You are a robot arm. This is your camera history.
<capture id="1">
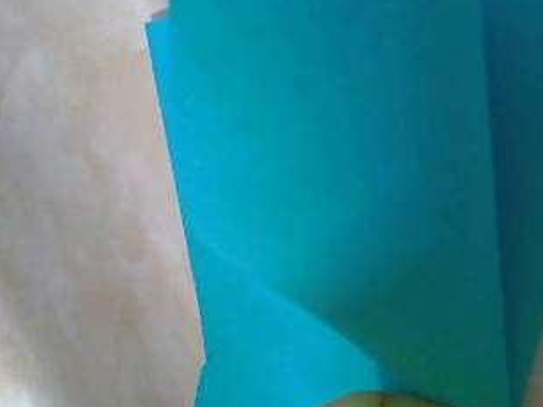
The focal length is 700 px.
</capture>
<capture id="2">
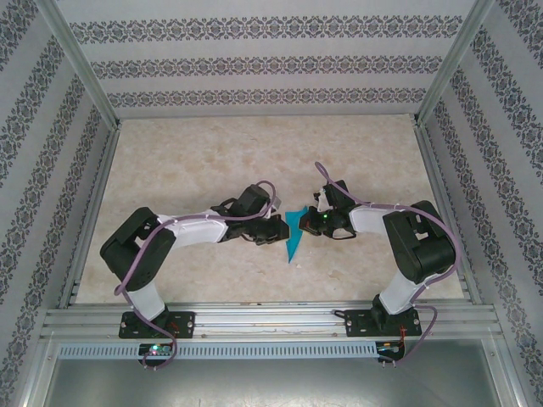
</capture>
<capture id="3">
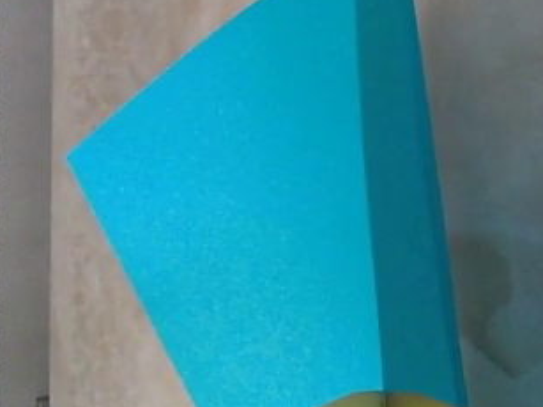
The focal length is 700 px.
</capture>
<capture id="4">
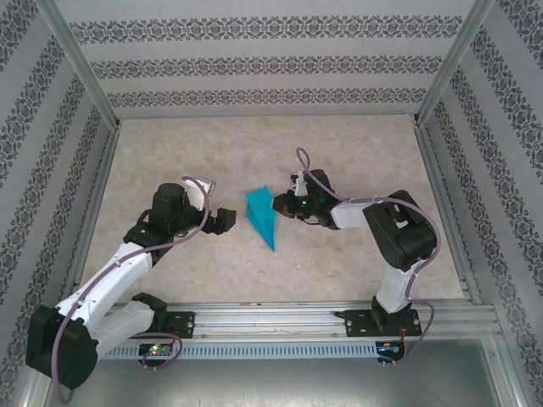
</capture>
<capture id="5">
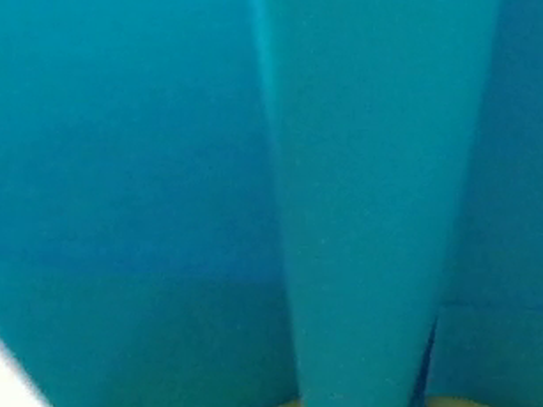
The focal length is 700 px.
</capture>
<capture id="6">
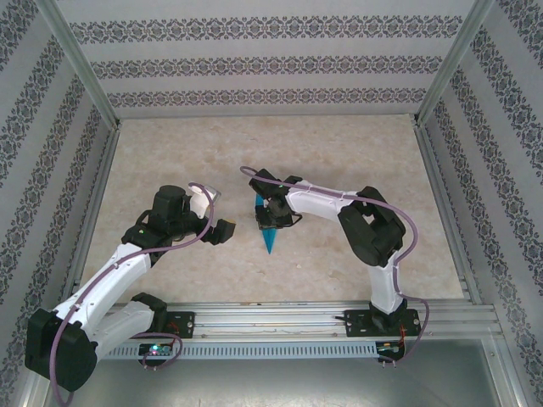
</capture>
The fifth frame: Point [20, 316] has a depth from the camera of 8.0 cm.
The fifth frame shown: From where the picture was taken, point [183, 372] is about 8.2 cm away.
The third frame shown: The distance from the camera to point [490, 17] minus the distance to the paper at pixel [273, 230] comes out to 2.0 cm.
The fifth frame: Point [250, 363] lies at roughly 8.0 cm from the camera.
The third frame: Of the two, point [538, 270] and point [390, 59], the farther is point [538, 270].
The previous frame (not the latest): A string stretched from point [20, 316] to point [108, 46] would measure 3.1 cm.
